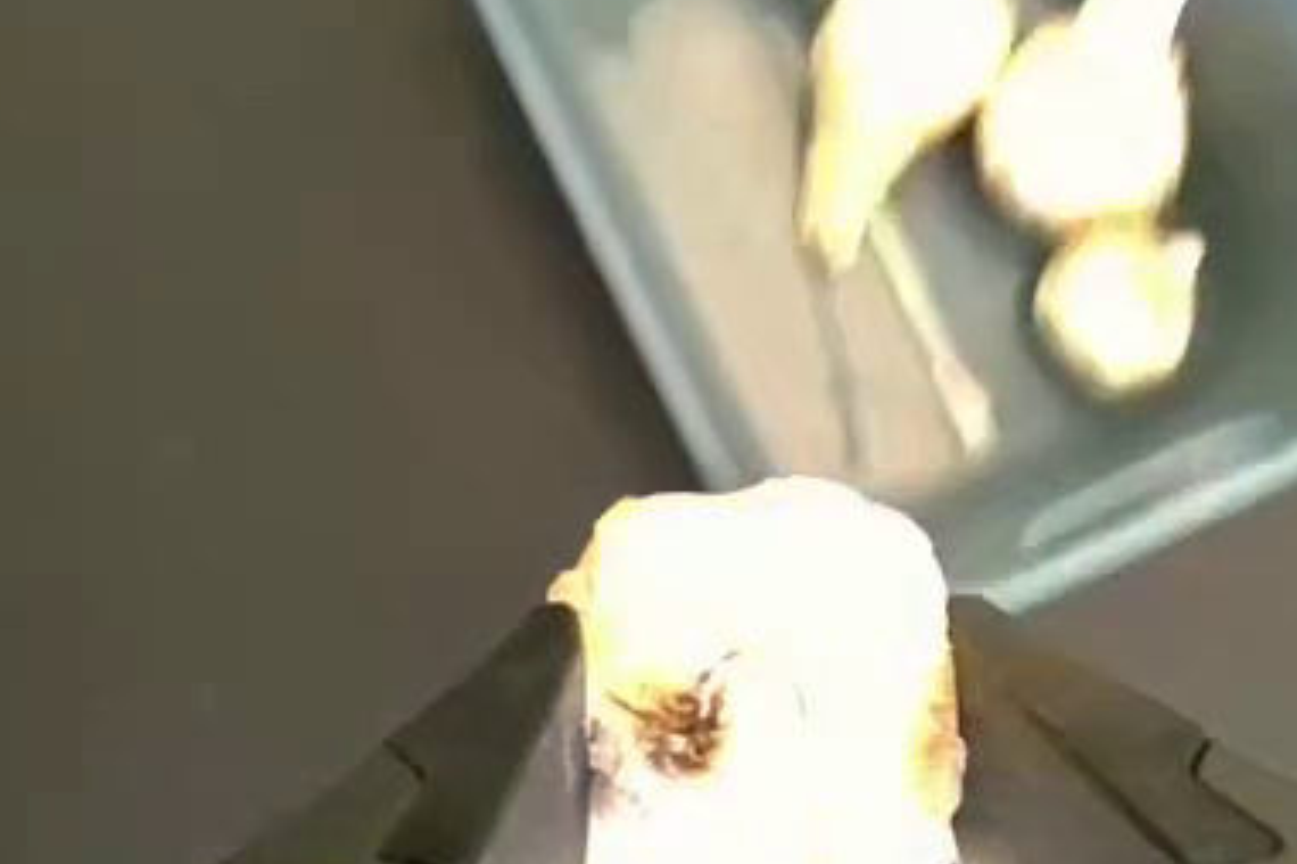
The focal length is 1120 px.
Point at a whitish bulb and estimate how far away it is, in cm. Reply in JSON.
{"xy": [913, 39], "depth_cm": 22.9}
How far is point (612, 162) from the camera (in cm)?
26.3
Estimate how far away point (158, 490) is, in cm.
26.5
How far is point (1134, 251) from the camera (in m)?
0.236
